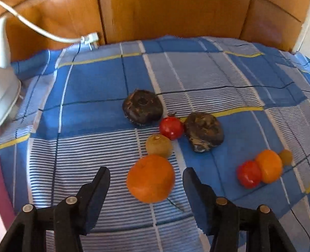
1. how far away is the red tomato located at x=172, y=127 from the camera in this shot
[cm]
16.1 cm
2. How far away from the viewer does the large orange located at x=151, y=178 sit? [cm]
11.5 cm
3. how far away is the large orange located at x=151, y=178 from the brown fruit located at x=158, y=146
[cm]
3.8 cm
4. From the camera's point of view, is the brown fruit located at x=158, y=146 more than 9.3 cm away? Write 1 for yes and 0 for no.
1
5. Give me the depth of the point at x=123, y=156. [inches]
6.2 in
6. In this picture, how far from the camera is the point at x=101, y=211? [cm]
12.2 cm
